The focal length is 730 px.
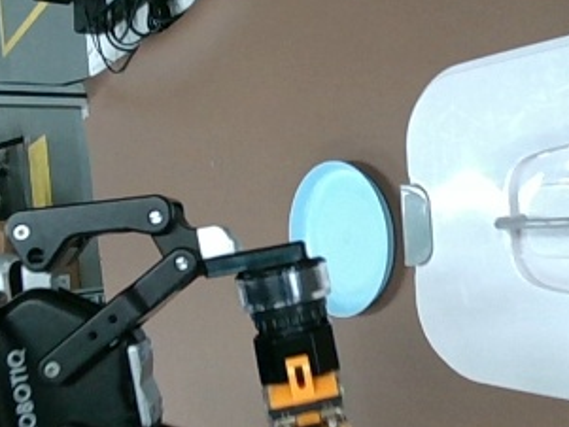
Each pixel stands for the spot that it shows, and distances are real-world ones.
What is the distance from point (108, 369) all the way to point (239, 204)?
0.80m

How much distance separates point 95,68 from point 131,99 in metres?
0.17

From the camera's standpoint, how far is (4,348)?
26.9 centimetres

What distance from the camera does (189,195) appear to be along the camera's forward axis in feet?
3.89

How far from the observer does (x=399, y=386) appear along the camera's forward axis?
2.650 ft

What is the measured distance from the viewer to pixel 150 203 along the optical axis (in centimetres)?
27.3

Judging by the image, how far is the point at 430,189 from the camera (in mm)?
556

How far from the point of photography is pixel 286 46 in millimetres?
955

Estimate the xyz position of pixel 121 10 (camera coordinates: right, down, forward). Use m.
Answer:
(-0.277, -0.351, 1.291)

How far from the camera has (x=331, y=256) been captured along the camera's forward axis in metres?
0.88

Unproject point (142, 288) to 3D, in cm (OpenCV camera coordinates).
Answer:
(-5.0, 2.7, 27.2)

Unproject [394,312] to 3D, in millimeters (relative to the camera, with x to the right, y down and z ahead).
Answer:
(123, 110, 810)

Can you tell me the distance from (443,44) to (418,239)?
259mm

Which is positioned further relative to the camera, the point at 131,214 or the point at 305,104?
the point at 305,104

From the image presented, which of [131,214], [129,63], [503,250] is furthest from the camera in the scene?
[129,63]

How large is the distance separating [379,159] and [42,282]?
0.58 meters

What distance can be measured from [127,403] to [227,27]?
87.2cm

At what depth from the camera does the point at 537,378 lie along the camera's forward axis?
0.49 meters

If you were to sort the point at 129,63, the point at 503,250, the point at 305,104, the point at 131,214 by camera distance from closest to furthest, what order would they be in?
the point at 131,214 < the point at 503,250 < the point at 305,104 < the point at 129,63

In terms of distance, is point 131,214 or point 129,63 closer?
point 131,214

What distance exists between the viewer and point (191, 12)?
1.15 metres

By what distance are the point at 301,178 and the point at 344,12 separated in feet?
0.71

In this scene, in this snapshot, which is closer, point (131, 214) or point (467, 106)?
point (131, 214)
